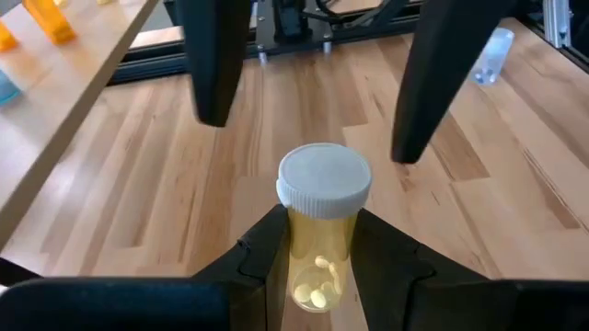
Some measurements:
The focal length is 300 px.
Reading this image like a line of English text, which would you reach first, the yellow bottle near column 56, row 26 or the white cap near column 324, row 182? the yellow bottle
Advising a photographer using on-camera flash on two matching objects: which risks being underexposed, the yellow bottle near column 56, row 26 or the white cap near column 324, row 182? the yellow bottle
Suppose the yellow bottle near column 56, row 26 is centered in the frame; which way should the camera turn to center the white cap near column 324, row 182 instead, right or left? right
Is the sign of range_to(the white cap near column 324, row 182) minus range_to(the yellow bottle near column 56, row 26) positive or negative? negative
